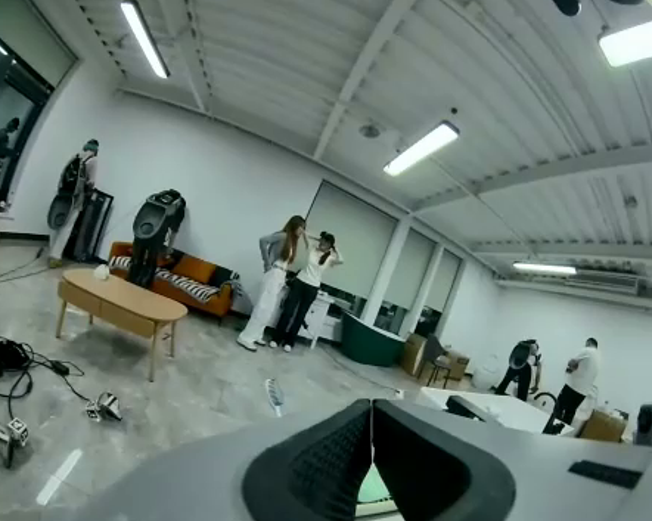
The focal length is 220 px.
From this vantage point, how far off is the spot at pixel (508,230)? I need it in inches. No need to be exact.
121 in
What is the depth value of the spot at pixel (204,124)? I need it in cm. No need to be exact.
335 cm
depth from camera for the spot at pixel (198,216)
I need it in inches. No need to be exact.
133 in
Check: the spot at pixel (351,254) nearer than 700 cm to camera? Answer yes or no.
yes
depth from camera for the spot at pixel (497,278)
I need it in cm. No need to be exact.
449 cm
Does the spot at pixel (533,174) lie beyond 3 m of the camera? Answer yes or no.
no
